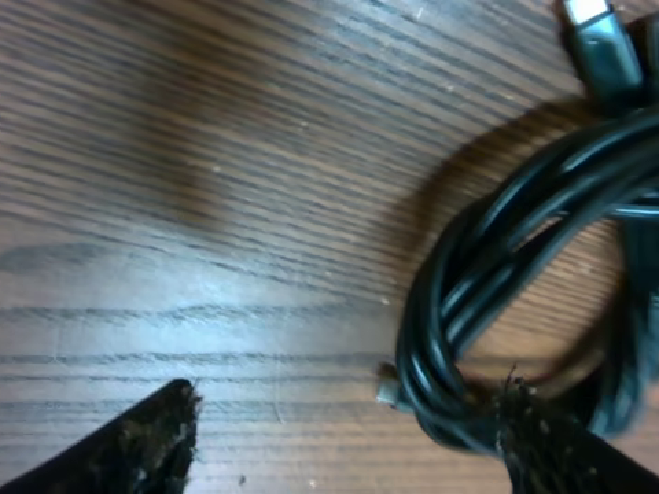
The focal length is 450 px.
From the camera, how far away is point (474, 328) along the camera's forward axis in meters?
0.120

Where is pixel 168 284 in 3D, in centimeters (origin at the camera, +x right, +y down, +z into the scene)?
(-4.5, 1.1, 12.7)

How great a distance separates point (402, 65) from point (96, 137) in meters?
0.076

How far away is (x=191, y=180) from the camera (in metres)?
0.115

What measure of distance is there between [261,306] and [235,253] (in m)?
0.019

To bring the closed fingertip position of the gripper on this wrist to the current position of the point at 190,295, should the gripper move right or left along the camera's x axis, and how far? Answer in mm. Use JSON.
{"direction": "left", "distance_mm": 44}

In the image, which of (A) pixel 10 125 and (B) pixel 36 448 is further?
(B) pixel 36 448

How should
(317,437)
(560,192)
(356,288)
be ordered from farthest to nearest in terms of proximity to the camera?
(317,437)
(356,288)
(560,192)

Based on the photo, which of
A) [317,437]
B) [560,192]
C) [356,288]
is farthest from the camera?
[317,437]

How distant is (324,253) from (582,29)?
0.089 meters

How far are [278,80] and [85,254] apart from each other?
2.65 inches

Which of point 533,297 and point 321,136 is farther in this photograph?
point 533,297

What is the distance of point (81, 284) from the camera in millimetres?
123

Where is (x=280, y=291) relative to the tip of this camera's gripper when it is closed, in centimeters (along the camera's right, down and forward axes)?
(-1.9, -2.1, 3.7)

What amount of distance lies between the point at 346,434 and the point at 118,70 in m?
0.134

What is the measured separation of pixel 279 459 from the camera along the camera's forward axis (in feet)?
0.532

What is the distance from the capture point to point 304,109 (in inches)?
4.37

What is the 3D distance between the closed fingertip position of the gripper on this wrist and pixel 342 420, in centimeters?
6.9

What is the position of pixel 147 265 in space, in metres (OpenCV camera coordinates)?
(-0.049, 0.005, 0.123)

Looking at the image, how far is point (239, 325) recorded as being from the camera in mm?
136

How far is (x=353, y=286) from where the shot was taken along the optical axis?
0.443 ft

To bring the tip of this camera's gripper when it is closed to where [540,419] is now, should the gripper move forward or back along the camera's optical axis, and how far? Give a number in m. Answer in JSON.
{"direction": "back", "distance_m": 0.020}

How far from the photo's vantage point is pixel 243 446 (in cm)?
15.7

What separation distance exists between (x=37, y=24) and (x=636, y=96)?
0.144 m

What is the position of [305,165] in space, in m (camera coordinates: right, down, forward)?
(-0.006, -0.021, 0.117)

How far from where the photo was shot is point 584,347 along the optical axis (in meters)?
0.161

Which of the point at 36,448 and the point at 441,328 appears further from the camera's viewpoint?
the point at 36,448
